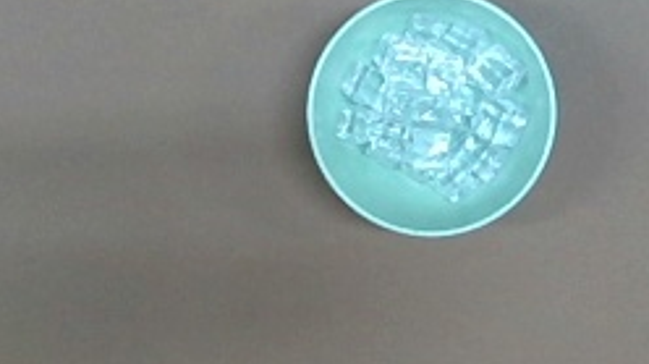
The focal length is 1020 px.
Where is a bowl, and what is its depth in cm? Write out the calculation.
Position in the image: (383, 195)
Opposite edges: (307, 113), (556, 113)
Span in the image = 556 - 307 = 249 px
True span ≈ 13.7 cm
Distance from the camera = focal length × true span / span in the image = 1020 × 13.7 / 249 = 56.1 cm
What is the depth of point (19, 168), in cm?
60.8
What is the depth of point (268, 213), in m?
0.607
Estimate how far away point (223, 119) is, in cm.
60.1
